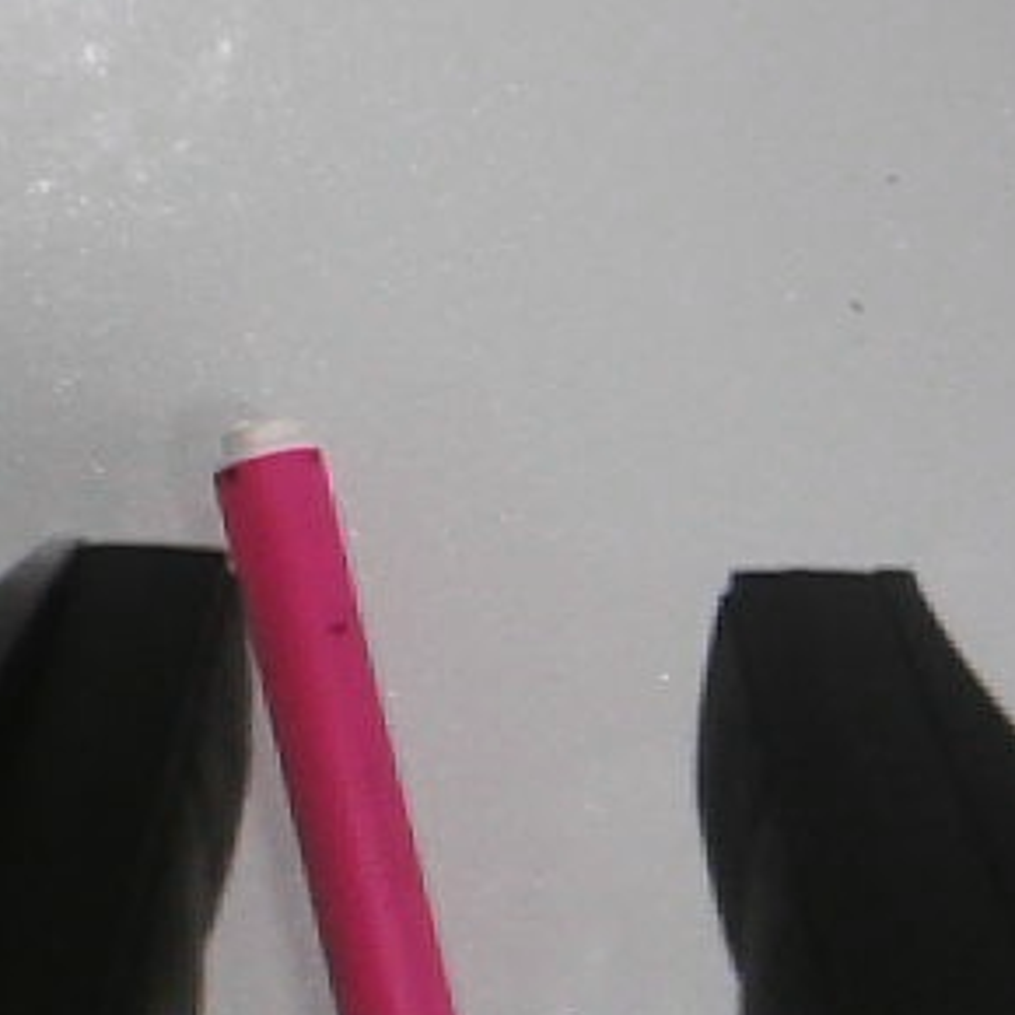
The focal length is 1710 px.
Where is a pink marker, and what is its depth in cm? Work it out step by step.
Pixel: (278, 502)
Endpoints: (288, 777), (394, 752)
Size in pixels = √((394 − 288)² + (777 − 752)²) = 109 px
True size ≈ 1.5 cm
Distance from the camera = focal length × true size ÷ size in pixels = 1710 × 1.5 ÷ 109 = 23.5 cm
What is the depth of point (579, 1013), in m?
0.243
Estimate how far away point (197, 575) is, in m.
0.111
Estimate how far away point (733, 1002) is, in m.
0.244
